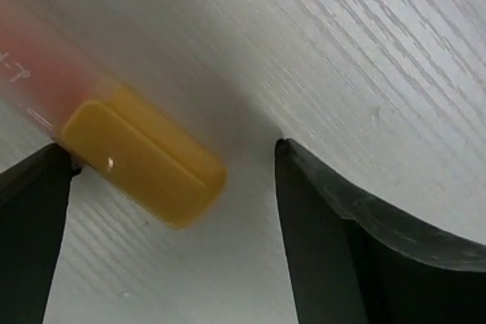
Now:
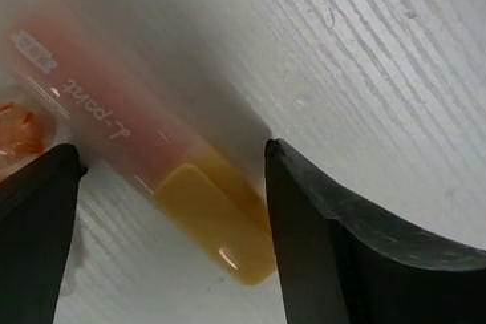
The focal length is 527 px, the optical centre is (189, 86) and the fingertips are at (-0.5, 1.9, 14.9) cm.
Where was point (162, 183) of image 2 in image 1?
[68, 123]
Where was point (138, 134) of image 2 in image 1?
[39, 75]
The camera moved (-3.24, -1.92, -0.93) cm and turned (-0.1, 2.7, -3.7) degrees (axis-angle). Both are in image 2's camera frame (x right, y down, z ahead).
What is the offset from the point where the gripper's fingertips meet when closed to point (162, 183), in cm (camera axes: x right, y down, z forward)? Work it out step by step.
Match in image 1: (68, 123)
Lens distortion: small
With the camera's turn undone = (68, 123) rotated by (0.1, -2.7, 3.7) degrees = (39, 114)
Parallax in x = 39 − 162 = -123 px
Pixels from centre = 39 − 189 = -150 px
Depth = (focal length × move right − pixels from centre × move ahead) / parallax = (527 × (-3.24) − (-150) × (-0.93)) / (-123) = (-1707.48 − 139.5) / (-123) = -1846.98 / (-123) = 15.0 cm
Right of the camera = (x − centre x) × depth / focal length = (162 − 189) × 15.0 / 527 = -0.8 cm
Down from the camera = (y − centre y) × depth / focal length = (183 − 86) × 15.0 / 527 = 2.8 cm
Offset = (right, down, depth) − fingertips = (-0.8, 2.8, 15.0) − (-0.5, 1.9, 14.9) = (-0.3, 0.9, 0.1) cm
Between the fingers? yes
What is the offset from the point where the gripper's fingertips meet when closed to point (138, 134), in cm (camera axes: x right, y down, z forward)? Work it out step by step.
Match in image 1: (39, 75)
Lens distortion: small
With the camera's turn undone = (39, 75) rotated by (0.1, -2.7, 3.7) degrees = (13, 63)
Parallax in x = 13 − 138 = -125 px
Pixels from centre = 13 − 189 = -176 px
Depth = (focal length × move right − pixels from centre × move ahead) / parallax = (527 × (-3.24) − (-176) × (-0.93)) / (-125) = (-1707.48 − 163.68) / (-125) = -1871.16 / (-125) = 15.0 cm
Right of the camera = (x − centre x) × depth / focal length = (138 − 189) × 15.0 / 527 = -1.5 cm
Down from the camera = (y − centre y) × depth / focal length = (134 − 86) × 15.0 / 527 = 1.4 cm
Offset = (right, down, depth) − fingertips = (-1.5, 1.4, 15.0) − (-0.5, 1.9, 14.9) = (-1.0, -0.5, 0.1) cm
Between the fingers? yes
